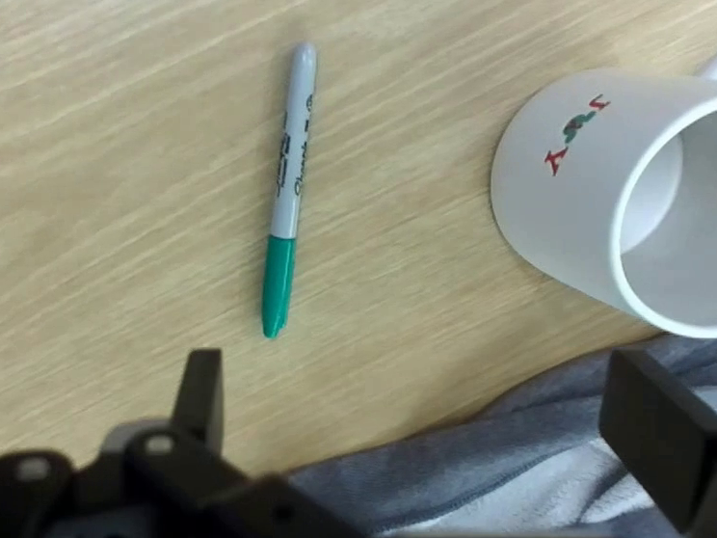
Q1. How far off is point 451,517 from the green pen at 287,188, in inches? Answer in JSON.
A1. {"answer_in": 8.3}

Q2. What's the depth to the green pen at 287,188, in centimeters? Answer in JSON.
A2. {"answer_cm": 31.9}

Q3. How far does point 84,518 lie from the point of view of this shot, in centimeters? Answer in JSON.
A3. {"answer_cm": 10.4}

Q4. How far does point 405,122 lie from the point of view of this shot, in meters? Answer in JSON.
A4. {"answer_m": 0.335}

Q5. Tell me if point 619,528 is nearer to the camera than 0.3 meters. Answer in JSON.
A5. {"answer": false}

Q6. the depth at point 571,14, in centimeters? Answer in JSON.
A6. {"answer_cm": 33.6}

